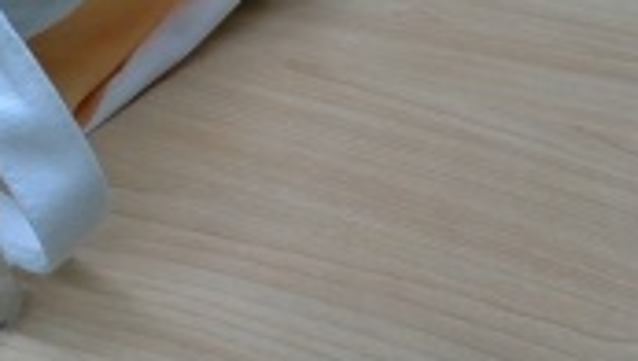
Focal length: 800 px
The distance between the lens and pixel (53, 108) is 20.2 cm.
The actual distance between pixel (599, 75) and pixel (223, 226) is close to 17.1 cm.
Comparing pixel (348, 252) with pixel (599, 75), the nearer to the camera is pixel (348, 252).
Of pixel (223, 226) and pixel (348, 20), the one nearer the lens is pixel (223, 226).
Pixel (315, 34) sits 35.7 cm from the camera.
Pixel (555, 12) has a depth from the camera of 37.5 cm.
